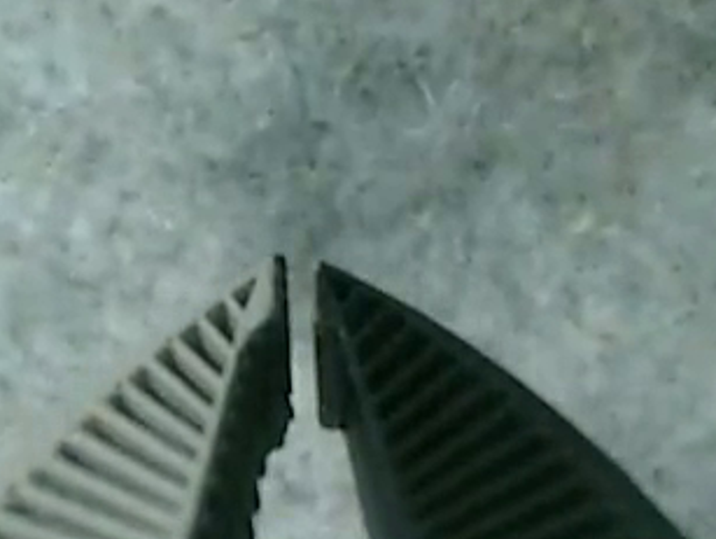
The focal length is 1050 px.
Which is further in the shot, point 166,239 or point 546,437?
point 166,239

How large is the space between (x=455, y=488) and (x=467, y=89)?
4.1cm

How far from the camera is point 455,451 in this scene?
0.327 ft

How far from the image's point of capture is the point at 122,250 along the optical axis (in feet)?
0.435

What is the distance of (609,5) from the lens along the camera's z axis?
0.347ft

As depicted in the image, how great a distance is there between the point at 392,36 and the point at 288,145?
0.016 m

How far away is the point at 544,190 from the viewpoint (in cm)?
11.4

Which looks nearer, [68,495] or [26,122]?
[68,495]

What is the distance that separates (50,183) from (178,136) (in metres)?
0.023

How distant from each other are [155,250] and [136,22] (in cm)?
3.1

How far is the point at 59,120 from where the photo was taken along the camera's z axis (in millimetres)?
126

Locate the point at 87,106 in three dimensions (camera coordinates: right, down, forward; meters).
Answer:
(-0.032, -0.019, 0.123)

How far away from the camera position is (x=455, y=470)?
0.321 ft

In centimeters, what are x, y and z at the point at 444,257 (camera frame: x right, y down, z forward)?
(1.0, -0.1, 11.8)

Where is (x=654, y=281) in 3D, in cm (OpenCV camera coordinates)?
(3.3, 0.1, 11.8)

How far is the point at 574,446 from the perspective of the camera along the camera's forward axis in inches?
3.82

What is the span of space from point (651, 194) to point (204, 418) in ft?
0.173

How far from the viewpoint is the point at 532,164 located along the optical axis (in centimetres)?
11.3

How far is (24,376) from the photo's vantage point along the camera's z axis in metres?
0.140
